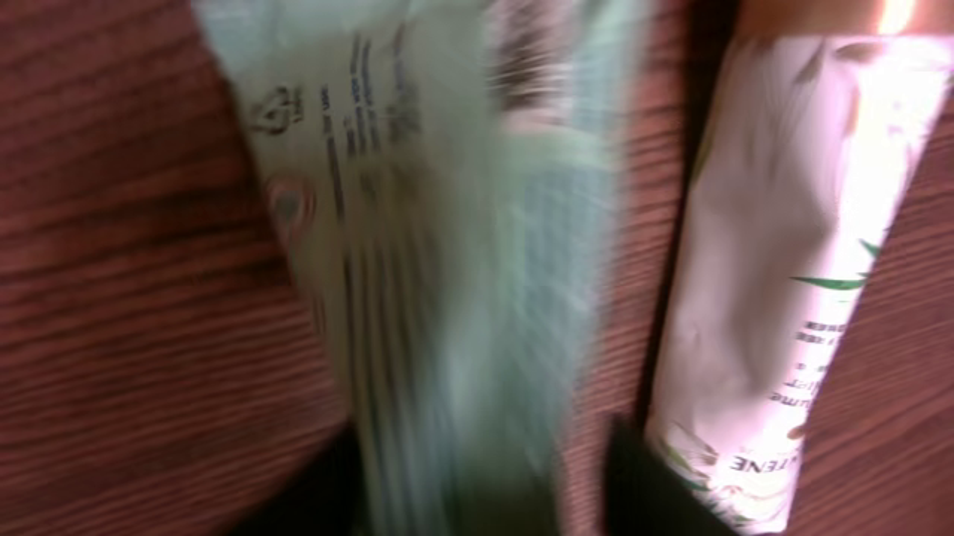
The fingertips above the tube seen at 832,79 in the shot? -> No
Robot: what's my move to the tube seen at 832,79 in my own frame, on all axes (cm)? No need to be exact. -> Right by 8 cm; up by 6 cm; forward by 4 cm
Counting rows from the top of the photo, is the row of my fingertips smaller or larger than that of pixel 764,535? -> Smaller
